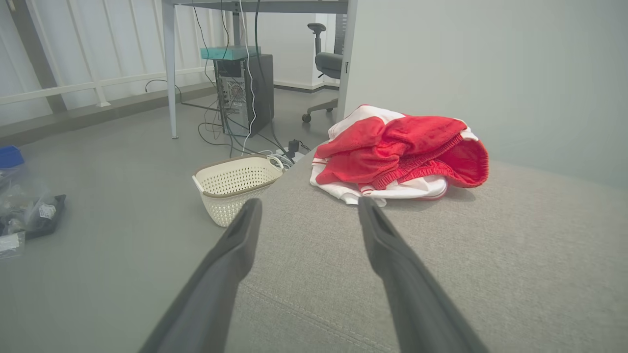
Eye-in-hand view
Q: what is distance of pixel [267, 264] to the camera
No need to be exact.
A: 266 mm.
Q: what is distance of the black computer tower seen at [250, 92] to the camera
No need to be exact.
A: 1139 mm.
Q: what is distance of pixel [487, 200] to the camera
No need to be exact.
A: 368 mm.
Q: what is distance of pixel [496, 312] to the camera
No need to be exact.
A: 220 mm.
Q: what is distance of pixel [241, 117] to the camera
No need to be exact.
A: 1150 mm.
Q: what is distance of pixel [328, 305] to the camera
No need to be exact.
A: 229 mm.
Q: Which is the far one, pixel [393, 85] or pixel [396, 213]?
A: Pixel [393, 85].
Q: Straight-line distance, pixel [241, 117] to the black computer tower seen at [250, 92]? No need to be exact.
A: 126 mm.
